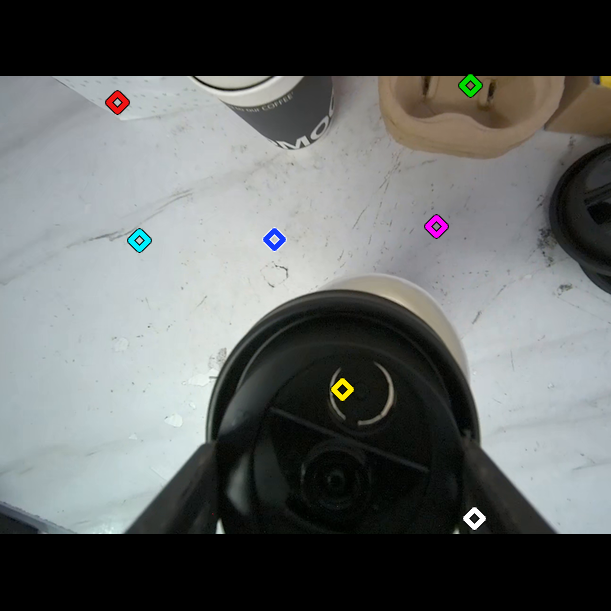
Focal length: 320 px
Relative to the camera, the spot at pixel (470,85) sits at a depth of 20.7 cm.
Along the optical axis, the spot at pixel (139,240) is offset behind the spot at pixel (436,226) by 7.2 cm.
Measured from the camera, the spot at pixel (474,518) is 7.4 cm away.
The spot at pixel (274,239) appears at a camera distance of 27.5 cm.
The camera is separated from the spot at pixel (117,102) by 27.8 cm.
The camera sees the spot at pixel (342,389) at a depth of 9.1 cm.
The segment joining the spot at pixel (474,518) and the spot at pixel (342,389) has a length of 4.1 cm.
